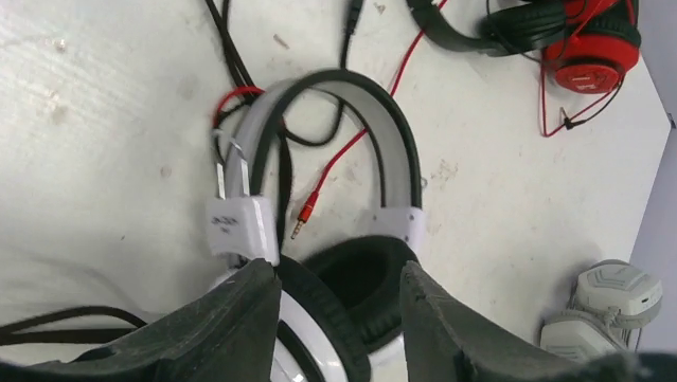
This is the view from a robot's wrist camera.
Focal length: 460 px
What distance is the spot at pixel (413, 219) from the camera at?
1) 47 cm 2) 32 cm
2) 32 cm
how far the spot at pixel (378, 7) from the spot at pixel (273, 370)
1) 7 cm 2) 14 cm 3) 26 cm 4) 50 cm
3) 26 cm
What distance separates the spot at pixel (128, 182) from the camera?
1) 51 cm 2) 106 cm 3) 25 cm 4) 217 cm
3) 25 cm
